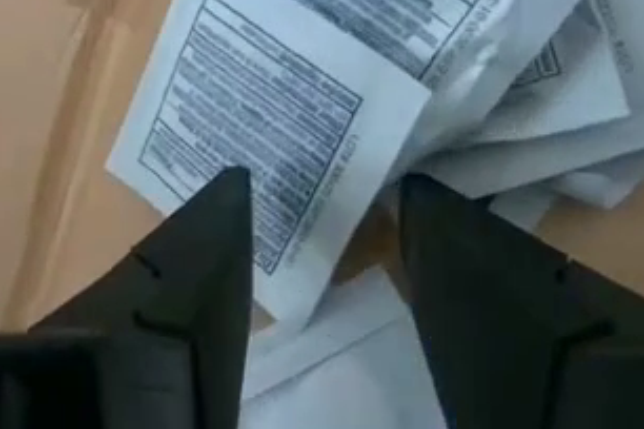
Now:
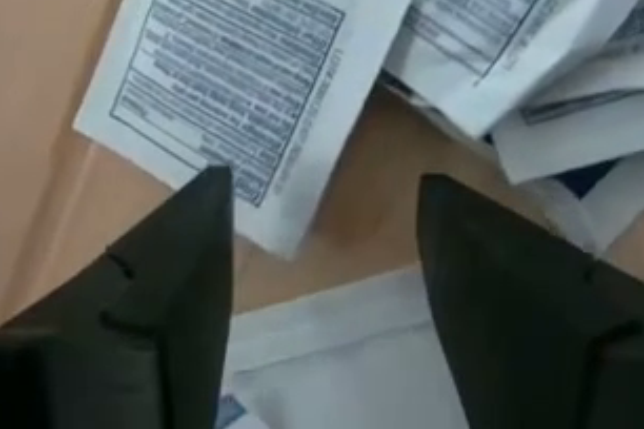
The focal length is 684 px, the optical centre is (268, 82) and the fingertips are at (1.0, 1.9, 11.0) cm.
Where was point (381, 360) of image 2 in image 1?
[348, 377]
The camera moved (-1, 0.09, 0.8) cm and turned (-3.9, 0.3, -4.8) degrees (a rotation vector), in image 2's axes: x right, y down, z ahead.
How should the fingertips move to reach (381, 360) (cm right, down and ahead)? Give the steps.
In image 1: (348, 377)
Lens distortion: small
Corrected for the turn = (348, 377) rotated by (3.9, -0.3, 4.8) degrees = (320, 328)
Parallax in x = 320 - 381 = -61 px
Pixels from centre = 320 - 268 = 52 px
Depth = (focal length × move right - pixels from centre × move ahead) / parallax = (684 × (-1) - 52 × 0.8) / (-61) = (-684 - 41.6) / (-61) = -725.6 / (-61) = 11.9 cm
Right of the camera = (x - centre x) × depth / focal length = (381 - 268) × 11.9 / 684 = 2.0 cm
Down from the camera = (y - centre y) × depth / focal length = (360 - 82) × 11.9 / 684 = 4.8 cm
Offset = (right, down, depth) - fingertips = (2.0, 4.8, 11.9) - (1.0, 1.9, 11.0) = (1.0, 2.9, 0.9) cm
Is that point where the fingertips would close? no
